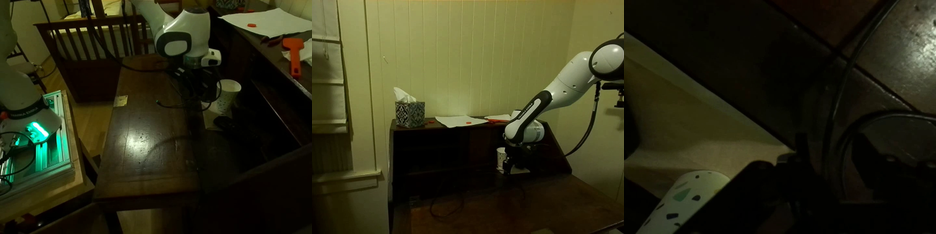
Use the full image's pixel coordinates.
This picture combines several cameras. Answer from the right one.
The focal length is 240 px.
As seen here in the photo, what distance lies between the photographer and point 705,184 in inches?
7.44

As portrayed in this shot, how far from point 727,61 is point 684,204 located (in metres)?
0.103

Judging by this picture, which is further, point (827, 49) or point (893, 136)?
point (893, 136)

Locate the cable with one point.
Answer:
(904, 114)

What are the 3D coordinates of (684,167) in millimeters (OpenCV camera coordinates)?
(-79, 42, 201)

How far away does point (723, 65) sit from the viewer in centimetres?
16.0

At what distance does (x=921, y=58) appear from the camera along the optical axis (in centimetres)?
15.3

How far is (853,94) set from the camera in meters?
0.167

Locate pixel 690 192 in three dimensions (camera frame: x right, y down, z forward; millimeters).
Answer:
(-66, 56, 179)

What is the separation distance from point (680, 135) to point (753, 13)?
4.18 inches

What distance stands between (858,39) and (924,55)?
0.148ft

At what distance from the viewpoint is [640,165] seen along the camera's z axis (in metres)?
0.201

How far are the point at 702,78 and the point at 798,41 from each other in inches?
2.73

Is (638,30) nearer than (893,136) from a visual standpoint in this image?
Yes

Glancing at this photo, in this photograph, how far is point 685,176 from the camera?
200 mm

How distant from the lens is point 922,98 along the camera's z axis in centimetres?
16.5

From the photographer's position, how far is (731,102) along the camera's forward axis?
0.172 metres
